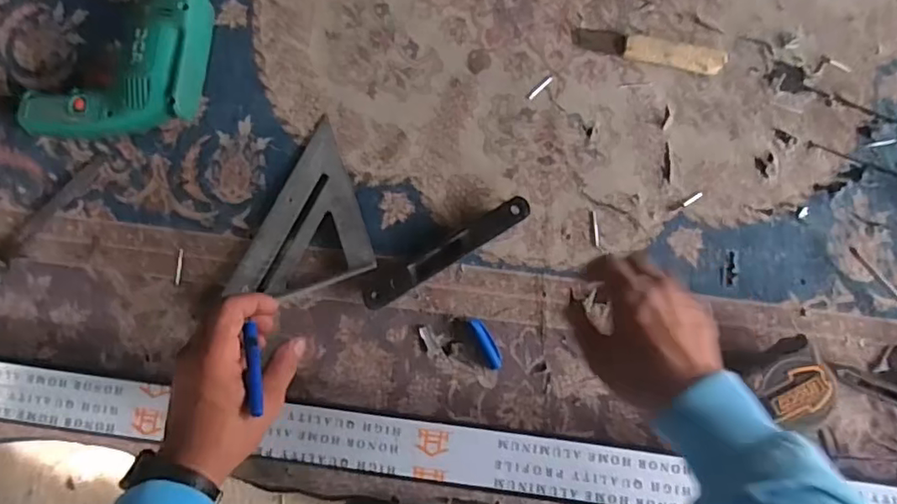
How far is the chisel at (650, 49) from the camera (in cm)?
65.3
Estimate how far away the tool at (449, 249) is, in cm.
60.7
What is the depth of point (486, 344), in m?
0.586
